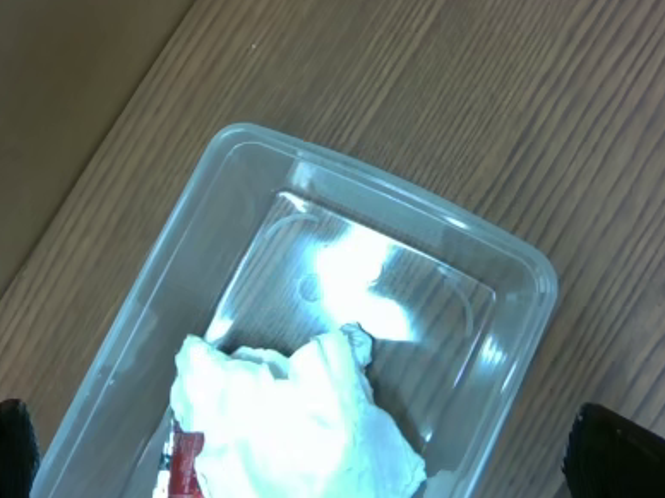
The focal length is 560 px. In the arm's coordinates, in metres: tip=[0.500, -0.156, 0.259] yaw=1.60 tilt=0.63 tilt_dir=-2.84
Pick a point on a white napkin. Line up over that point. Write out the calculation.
White napkin: pixel (309, 462)
Where the gripper would land: (382, 357)
Error right in the picture ≈ -0.040 m
Error up in the picture ≈ -0.058 m
Picture right, in the arm's axes = (cos(yaw), sin(yaw)) = (cos(1.60), sin(1.60)) = (-0.029, 1.000)
Picture up, in the arm's axes = (-sin(yaw), cos(yaw)) = (-1.000, -0.029)
Move = error right × picture right + error up × picture up = -0.040 × (-0.029, 1.000) + (-0.058) × (-1.000, -0.029) = (0.059, -0.038) m
New position = tip + move = (0.500, -0.156) + (0.059, -0.038) = (0.559, -0.194) m
Distance to move = √(0.059² + (-0.038)²) = 0.070 m
Lined up before moving (within 0.02 m)? 0.070 ≥ 0.02, so no
